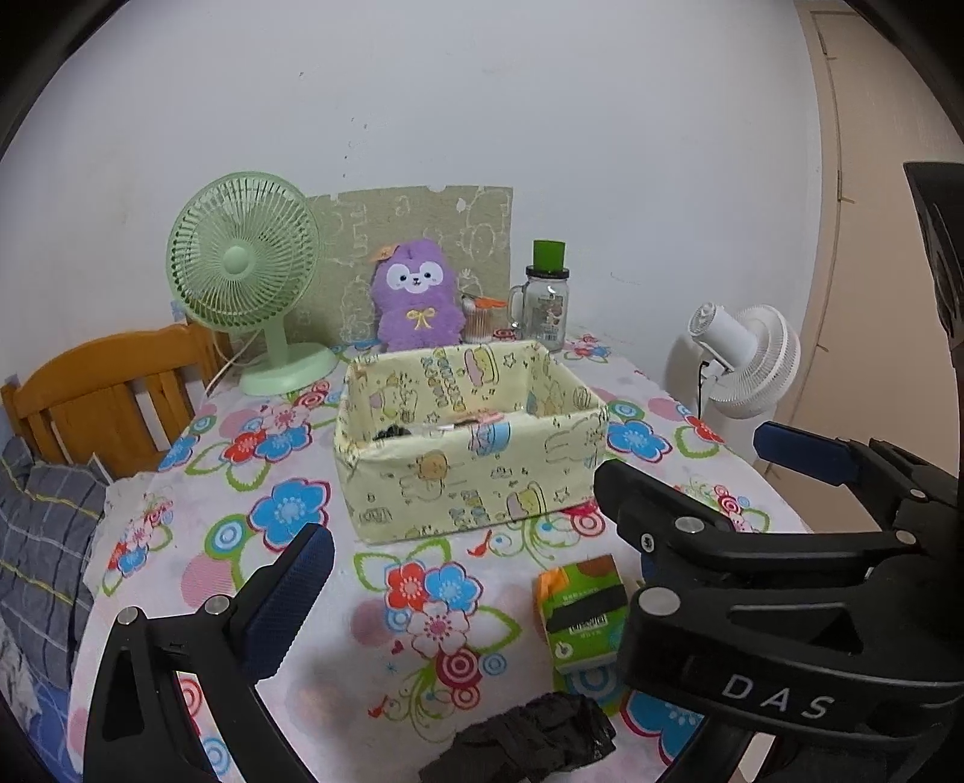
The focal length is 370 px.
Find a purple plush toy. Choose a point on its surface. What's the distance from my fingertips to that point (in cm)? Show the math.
Where the fingertips would meet: at (485, 517), depth ~ 13.1 cm
Purple plush toy: at (416, 297), depth ~ 54.7 cm
Ahead = object depth - fingertip depth = 54.7 - 13.1 = 41.6 cm
Right of the fingertips ~ -10.8 cm
Down from the fingertips ~ -22.7 cm
Total distance = sqrt(ahead**2 + right**2 + down**2) = sqrt(41.6**2 + (-10.8)**2 + (-22.7)**2) = 48.6 cm
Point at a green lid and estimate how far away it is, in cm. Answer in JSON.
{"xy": [548, 255], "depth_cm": 54.3}
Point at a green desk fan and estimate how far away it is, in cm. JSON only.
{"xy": [244, 270], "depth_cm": 35.5}
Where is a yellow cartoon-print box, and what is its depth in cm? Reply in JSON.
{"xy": [470, 470], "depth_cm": 25.1}
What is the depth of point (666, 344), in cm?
85.4
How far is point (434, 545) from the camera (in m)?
0.279
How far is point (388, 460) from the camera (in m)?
0.226
